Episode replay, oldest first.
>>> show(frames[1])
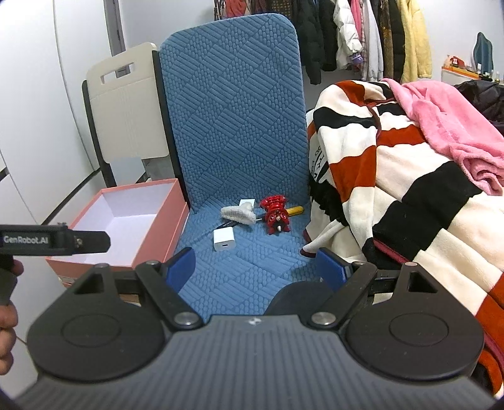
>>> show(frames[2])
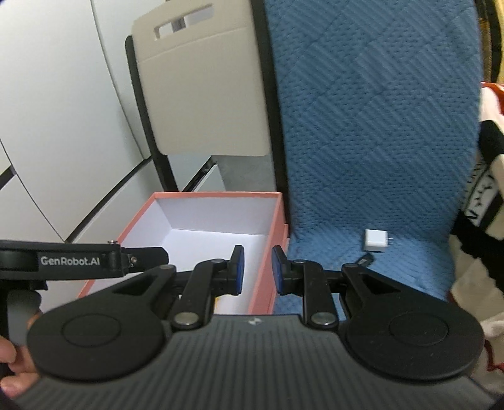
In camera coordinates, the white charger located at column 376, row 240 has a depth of 41 cm.
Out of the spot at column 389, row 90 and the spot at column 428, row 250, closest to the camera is the spot at column 389, row 90.
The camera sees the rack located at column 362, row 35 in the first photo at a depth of 111 cm.
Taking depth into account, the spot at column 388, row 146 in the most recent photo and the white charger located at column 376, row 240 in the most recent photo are 18 cm apart.
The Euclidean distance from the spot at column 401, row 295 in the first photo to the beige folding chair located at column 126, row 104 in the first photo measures 73 cm.
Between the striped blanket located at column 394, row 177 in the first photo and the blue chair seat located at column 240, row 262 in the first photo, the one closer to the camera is the striped blanket.
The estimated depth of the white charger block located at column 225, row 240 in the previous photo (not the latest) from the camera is 54 cm.
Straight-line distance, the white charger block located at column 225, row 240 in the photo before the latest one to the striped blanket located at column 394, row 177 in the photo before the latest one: 39 cm.
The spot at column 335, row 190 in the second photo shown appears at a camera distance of 41 cm.
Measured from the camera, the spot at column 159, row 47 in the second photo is 38 cm away.
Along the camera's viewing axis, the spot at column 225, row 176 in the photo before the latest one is 65 cm out.
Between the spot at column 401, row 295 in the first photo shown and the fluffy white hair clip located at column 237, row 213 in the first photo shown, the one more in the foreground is the spot at column 401, row 295 in the first photo shown.
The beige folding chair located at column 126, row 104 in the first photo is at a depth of 58 cm.
